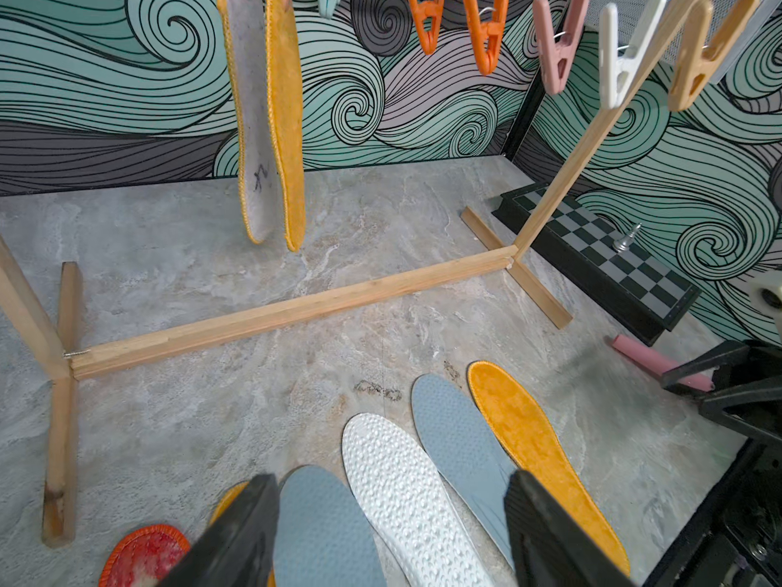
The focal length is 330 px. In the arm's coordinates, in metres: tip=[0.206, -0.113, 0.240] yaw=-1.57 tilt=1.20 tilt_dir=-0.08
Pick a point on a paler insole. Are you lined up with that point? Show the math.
Paler insole: at (472, 461)
Going straight down, the gripper lands at: (331, 566)
Offset right in the picture: about 0.141 m
Offset up in the picture: about 0.088 m
Picture right, in the arm's axes = (cos(yaw), sin(yaw)) = (cos(-1.57), sin(-1.57)) = (0.001, -1.000)
Picture up, in the arm's axes = (-sin(yaw), cos(yaw)) = (1.000, 0.001)
Move = offset right * picture right + offset up * picture up = 0.141 * (0.001, -1.000) + 0.088 * (1.000, 0.001) = (0.088, -0.141) m
Target = tip + move = (0.206, -0.113) + (0.088, -0.141) = (0.294, -0.254) m
Length of the move = sqrt(0.088^2 + (-0.141)^2) = 0.166 m
Lined up (within 0.02 m)? 0.166 >= 0.02, so no
